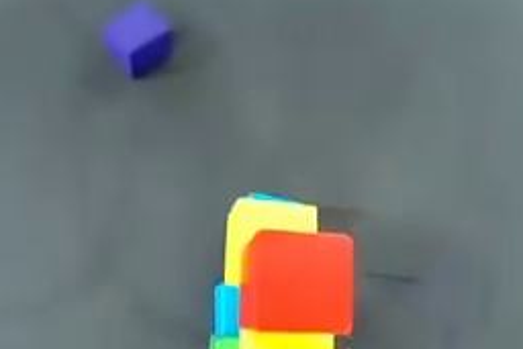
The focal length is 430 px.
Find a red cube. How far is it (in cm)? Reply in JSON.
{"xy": [299, 274], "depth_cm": 12.1}
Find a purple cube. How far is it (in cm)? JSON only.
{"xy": [139, 37], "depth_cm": 22.3}
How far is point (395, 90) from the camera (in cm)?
28.2
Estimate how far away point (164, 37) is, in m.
0.232
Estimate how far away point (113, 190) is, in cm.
23.4
